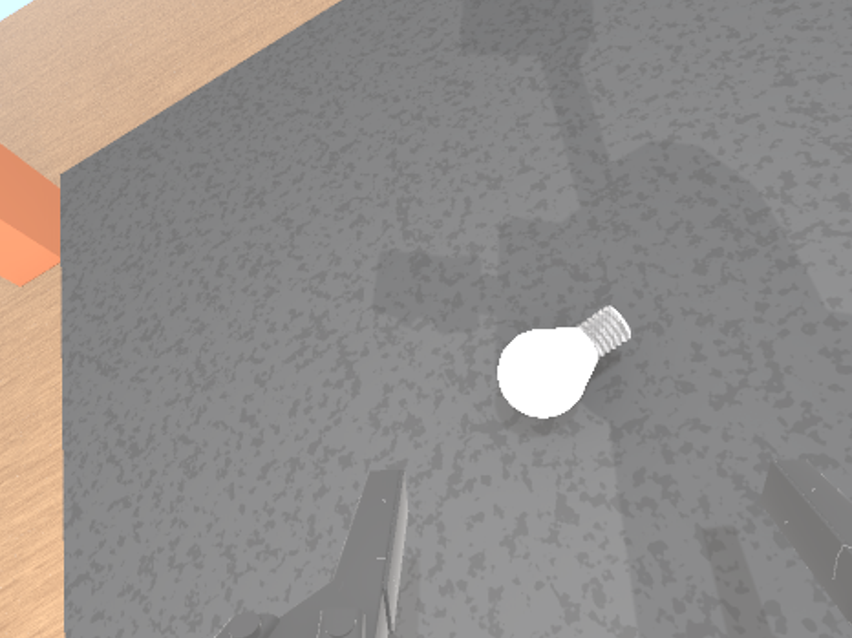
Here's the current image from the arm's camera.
The spot at column 653, row 483 lies to the gripper's right.
The gap between the jaw tips and the bulb is about 50 millimeters.
Relative to the gripper, the spot at column 245, row 373 is on the left.
